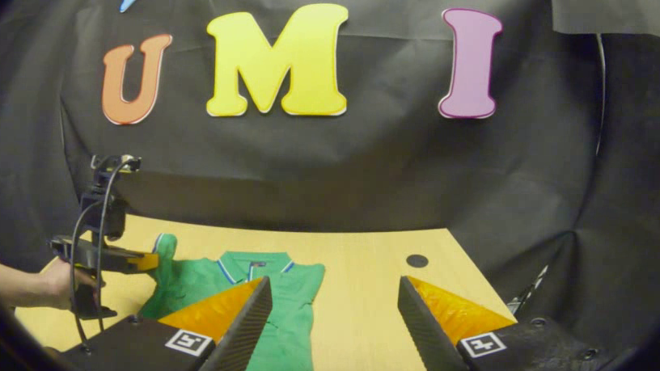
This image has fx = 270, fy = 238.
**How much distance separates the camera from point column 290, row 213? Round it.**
approx. 67 cm

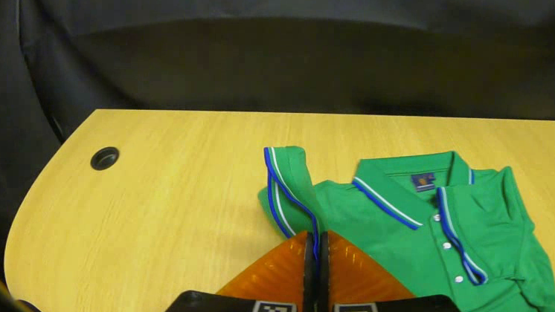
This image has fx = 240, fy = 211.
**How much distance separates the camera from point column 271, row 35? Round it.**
approx. 26 cm

